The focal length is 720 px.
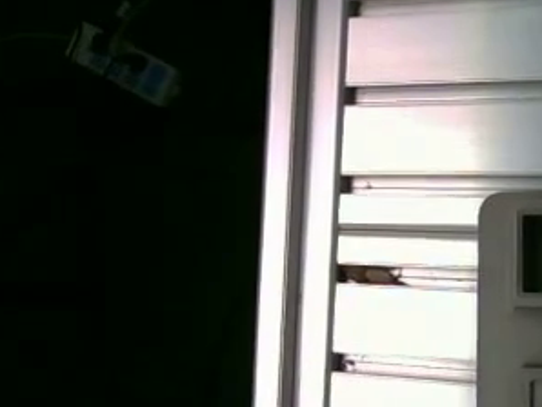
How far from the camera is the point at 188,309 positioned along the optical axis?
112.9 cm

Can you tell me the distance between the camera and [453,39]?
0.25m

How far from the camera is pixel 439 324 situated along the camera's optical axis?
9.44 inches

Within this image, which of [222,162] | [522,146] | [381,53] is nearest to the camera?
[522,146]

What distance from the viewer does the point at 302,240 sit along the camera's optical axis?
10.18 inches

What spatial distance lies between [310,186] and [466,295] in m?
0.07

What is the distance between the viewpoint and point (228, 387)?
42.48 inches

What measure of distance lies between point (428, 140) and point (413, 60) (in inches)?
1.14

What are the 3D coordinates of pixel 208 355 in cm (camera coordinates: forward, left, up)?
(110.2, 9.6, -23.4)

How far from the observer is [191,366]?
1.11 m

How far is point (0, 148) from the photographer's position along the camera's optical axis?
1304 mm

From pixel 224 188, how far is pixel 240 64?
0.19m

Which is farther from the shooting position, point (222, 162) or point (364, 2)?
point (222, 162)

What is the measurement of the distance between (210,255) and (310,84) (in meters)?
0.88

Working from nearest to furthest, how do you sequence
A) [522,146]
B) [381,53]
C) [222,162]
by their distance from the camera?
[522,146]
[381,53]
[222,162]

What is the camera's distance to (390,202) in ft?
0.83

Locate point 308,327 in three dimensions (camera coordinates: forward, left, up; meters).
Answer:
(0.252, -0.013, -0.044)

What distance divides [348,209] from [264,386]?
6.9 cm

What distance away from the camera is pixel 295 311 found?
0.25 m

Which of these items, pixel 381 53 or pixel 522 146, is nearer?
pixel 522 146

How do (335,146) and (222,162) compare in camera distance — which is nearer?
(335,146)

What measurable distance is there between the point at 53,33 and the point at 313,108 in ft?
3.65

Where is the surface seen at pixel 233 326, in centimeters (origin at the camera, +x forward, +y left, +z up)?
(109.5, 5.6, -18.8)
